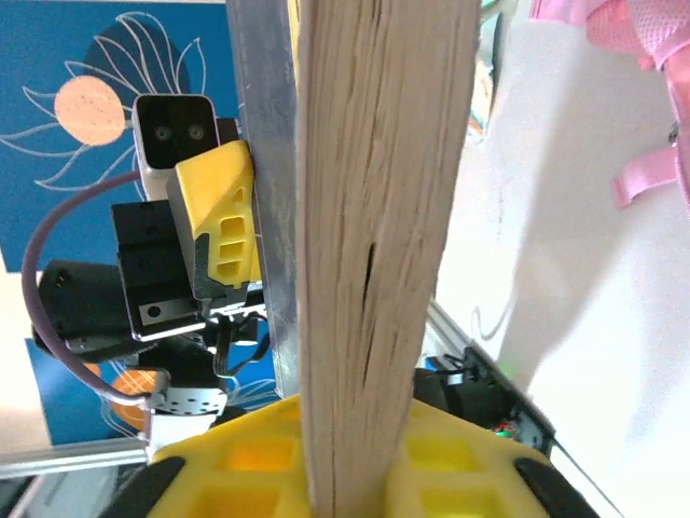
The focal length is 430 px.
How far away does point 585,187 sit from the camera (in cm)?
37.9

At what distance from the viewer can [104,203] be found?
65.4cm

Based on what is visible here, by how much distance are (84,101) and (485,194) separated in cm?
59.7

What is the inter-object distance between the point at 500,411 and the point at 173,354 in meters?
0.408

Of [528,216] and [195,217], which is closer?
[195,217]

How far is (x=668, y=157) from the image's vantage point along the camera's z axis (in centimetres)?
28.9

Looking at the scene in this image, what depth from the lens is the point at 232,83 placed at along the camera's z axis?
66.7 cm

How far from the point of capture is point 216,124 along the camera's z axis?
0.790 feet

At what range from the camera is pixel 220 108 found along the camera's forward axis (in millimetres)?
672

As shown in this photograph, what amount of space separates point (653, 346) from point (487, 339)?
271mm

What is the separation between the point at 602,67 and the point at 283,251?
1.140 ft

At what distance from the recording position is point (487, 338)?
566 mm

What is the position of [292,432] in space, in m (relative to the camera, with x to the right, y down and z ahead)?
(-0.009, 0.029, 0.072)

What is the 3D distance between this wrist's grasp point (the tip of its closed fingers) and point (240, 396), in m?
0.684

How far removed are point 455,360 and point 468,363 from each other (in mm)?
47

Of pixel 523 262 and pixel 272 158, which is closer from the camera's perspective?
pixel 272 158

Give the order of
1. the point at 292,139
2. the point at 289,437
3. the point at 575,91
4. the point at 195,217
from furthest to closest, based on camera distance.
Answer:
the point at 575,91, the point at 195,217, the point at 292,139, the point at 289,437

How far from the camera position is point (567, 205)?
1.329 ft

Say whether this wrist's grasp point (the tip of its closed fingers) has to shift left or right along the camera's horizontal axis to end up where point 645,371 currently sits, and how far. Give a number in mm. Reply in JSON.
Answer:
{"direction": "right", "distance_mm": 234}

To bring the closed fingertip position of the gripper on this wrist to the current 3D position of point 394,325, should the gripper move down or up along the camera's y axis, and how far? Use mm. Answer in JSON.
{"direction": "up", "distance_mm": 24}

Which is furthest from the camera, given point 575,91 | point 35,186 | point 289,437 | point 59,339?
point 35,186

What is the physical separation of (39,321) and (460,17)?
26.9 cm

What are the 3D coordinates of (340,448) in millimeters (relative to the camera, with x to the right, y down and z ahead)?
(0, 27, 61)

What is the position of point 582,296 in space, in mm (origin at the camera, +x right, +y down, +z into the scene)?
(223, 34, 391)

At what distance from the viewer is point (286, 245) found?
0.144 meters

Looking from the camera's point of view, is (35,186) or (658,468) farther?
(35,186)

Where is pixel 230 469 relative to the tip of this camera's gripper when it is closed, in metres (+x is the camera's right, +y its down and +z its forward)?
(-0.020, 0.000, -0.026)
